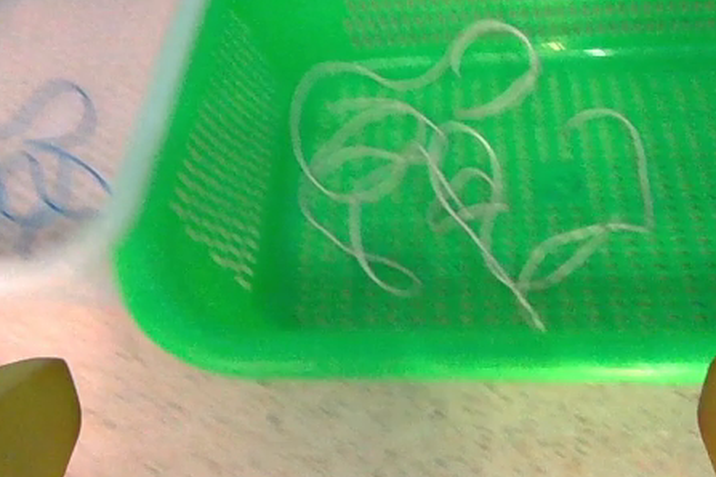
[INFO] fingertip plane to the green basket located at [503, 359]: 0.076 m
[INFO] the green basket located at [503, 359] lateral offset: right: 0.037 m
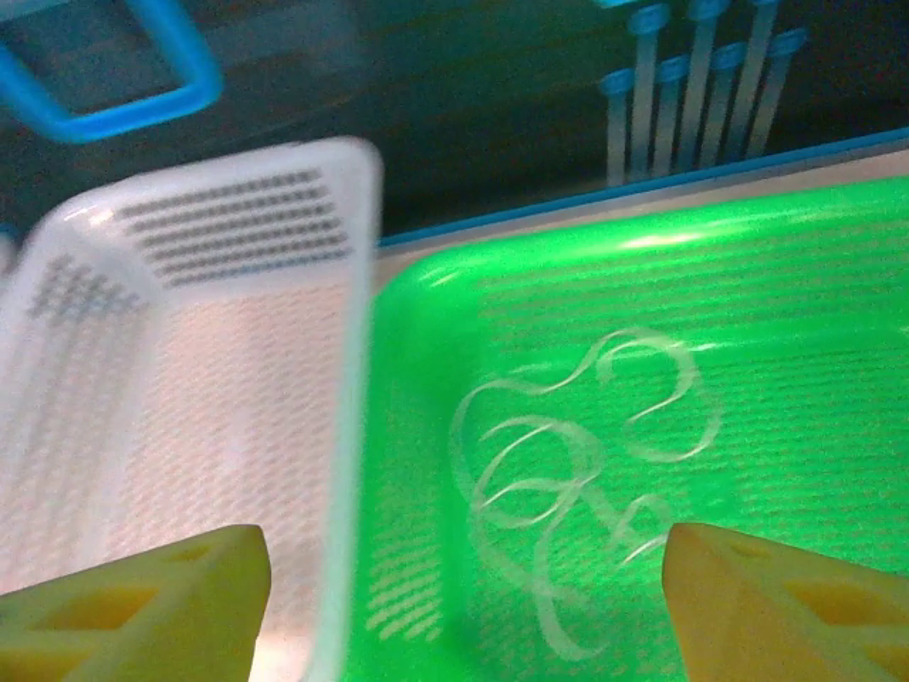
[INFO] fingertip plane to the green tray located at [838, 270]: 0.231 m
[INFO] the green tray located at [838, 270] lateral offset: right: 0.213 m
